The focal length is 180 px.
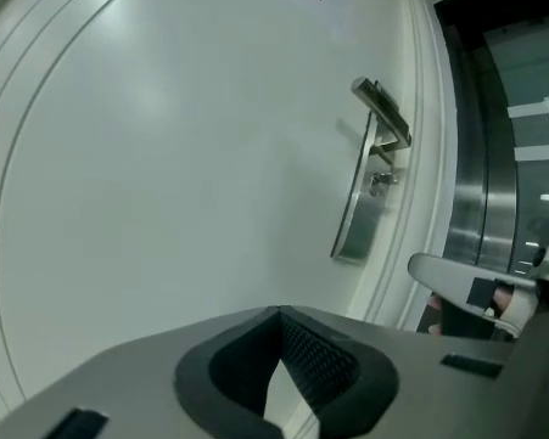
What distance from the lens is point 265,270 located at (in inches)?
8.51

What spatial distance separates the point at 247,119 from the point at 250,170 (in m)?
0.060

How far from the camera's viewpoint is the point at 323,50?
22.3cm

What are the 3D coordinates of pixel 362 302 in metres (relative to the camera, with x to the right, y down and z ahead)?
(0.147, 0.140, 0.277)

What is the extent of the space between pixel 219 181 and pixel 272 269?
0.391ft

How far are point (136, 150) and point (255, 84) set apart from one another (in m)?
0.153

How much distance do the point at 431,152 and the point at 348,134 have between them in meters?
0.209

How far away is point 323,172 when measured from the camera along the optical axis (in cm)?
24.0

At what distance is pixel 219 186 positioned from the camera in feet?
0.622

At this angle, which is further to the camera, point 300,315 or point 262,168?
point 262,168

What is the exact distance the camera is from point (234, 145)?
0.628 feet

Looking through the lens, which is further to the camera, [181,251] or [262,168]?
[262,168]

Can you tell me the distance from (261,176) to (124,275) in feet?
0.594

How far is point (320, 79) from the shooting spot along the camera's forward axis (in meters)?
0.227

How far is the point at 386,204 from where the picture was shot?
28.4 centimetres

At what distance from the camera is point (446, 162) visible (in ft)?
0.991

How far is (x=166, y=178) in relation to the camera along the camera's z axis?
0.167m

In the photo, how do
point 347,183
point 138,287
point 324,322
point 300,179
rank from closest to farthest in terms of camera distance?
point 324,322, point 138,287, point 300,179, point 347,183

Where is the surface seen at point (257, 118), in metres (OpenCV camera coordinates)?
(-0.020, -0.118, 0.198)

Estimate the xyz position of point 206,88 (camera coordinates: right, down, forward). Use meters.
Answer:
(-0.076, -0.146, 0.172)

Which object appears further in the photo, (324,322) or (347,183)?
(347,183)

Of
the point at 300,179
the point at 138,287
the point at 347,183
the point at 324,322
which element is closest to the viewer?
the point at 324,322

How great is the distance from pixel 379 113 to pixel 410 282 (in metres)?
0.294
